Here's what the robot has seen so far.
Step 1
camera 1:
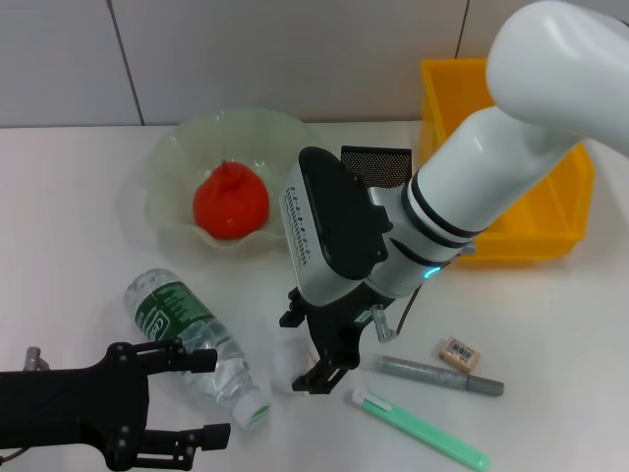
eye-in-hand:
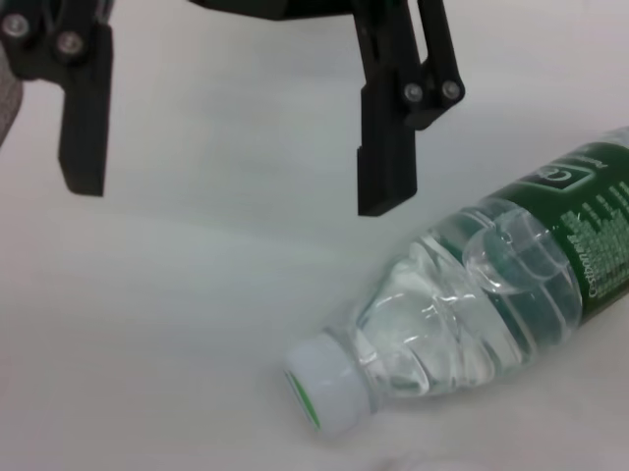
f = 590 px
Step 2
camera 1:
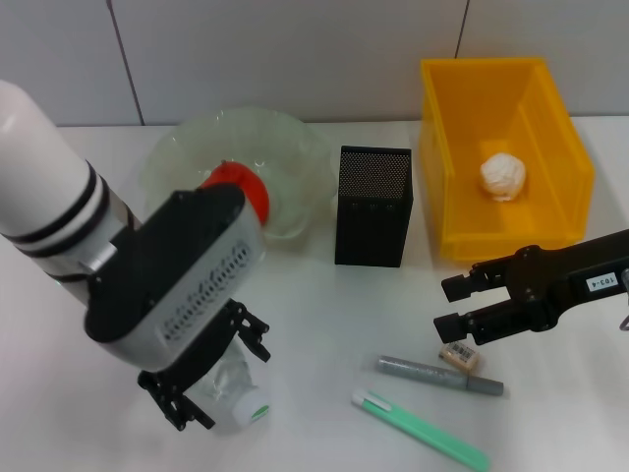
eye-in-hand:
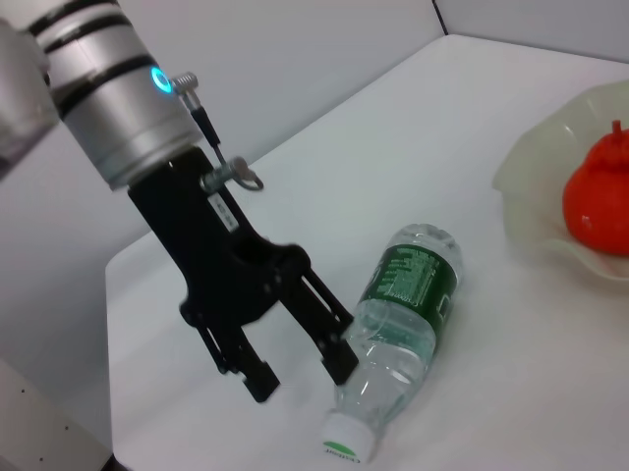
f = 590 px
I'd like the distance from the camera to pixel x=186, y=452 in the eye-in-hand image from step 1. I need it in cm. Roughly 22 cm.
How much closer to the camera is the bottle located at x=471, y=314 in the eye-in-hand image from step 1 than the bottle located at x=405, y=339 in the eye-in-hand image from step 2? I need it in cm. 18 cm.
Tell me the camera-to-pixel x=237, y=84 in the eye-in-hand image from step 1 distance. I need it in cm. Roughly 30 cm.
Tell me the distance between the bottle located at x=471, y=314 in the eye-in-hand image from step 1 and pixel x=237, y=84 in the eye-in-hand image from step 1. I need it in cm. Roughly 17 cm.
